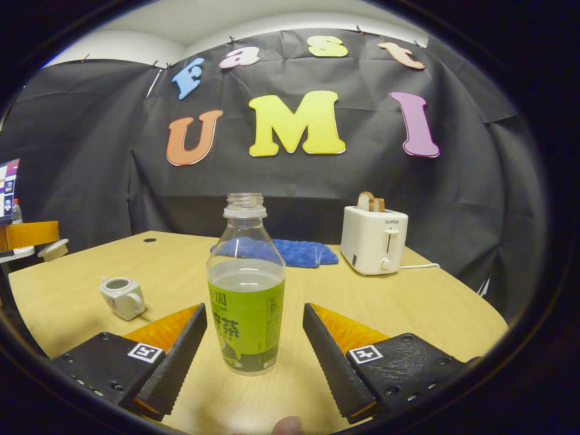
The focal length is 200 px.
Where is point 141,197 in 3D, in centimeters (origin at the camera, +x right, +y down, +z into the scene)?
(-78.4, -12.8, 80.4)

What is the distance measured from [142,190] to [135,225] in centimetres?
23.3

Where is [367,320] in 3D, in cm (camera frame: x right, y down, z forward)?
(12.9, 17.8, 24.6)

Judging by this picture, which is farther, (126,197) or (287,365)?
(126,197)

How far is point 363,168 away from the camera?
57.7 cm

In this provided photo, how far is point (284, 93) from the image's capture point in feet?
2.053

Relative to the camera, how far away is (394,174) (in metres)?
0.554

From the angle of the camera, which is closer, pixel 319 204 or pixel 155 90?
pixel 319 204

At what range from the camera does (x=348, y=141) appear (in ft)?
1.905

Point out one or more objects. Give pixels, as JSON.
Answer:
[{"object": "teapot lid", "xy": [53, 249]}, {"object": "water bottle", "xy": [246, 290]}, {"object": "table", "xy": [414, 308]}]

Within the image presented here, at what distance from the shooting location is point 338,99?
57.8cm

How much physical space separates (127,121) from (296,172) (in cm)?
111.3

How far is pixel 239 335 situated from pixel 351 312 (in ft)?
0.746

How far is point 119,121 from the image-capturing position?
25.81 inches

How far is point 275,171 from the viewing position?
64.5 centimetres

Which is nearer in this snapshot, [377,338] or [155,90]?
[377,338]

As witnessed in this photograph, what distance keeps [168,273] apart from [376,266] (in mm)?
474

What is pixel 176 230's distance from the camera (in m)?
0.758
